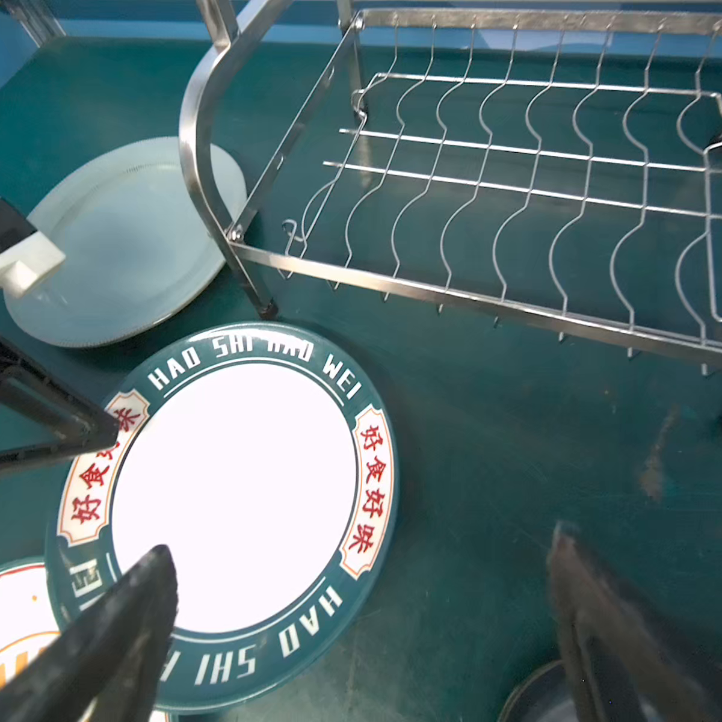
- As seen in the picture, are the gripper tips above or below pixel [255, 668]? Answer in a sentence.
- The gripper tips appear above pixel [255, 668] in the picture.
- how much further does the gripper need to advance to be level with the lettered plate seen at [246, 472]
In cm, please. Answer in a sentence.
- Along the gripper's pointing direction, the lettered plate seen at [246, 472] lies ahead of the fingertips by 12.9 cm.
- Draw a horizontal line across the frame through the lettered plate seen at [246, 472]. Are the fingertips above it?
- No.
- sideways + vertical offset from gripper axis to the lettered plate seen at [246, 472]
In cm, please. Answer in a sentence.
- To line the gripper up with the lettered plate seen at [246, 472] in its own frame, it should move 6.4 cm to the left and 10.3 cm down.
